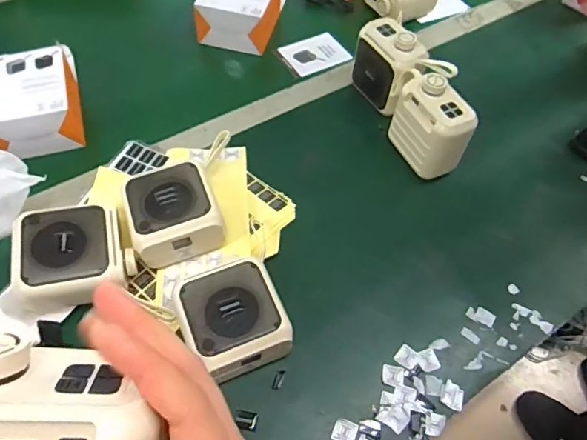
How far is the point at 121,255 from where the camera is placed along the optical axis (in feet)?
1.431

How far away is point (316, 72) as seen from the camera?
0.669 metres

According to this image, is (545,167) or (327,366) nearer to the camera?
(327,366)

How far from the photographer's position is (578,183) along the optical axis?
0.570 m

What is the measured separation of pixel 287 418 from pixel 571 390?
1.066 meters

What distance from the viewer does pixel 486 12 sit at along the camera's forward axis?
29.80 inches

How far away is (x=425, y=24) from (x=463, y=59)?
11.0cm

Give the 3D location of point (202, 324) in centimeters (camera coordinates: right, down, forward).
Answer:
(-7.7, 8.9, 39.9)

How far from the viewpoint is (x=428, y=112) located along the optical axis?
0.509m

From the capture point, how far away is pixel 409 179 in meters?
0.577

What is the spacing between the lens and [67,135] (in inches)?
21.82

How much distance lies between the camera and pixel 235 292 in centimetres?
41.3

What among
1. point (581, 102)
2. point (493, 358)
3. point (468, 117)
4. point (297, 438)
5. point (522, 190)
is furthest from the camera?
point (581, 102)

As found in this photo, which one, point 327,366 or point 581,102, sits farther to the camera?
point 581,102

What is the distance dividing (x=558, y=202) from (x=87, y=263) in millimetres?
523

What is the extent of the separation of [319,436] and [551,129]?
1.574 feet

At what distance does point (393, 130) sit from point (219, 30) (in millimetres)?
290

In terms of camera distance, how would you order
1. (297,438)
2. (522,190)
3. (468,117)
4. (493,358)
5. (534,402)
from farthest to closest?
(534,402) → (522,190) → (468,117) → (493,358) → (297,438)

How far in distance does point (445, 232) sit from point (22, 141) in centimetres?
49.5

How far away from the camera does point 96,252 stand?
1.394 feet

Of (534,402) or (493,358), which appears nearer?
(493,358)

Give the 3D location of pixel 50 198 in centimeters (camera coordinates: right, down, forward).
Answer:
(-27.3, -2.4, 52.9)

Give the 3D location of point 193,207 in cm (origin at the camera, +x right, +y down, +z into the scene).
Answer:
(-9.6, -1.2, 45.2)
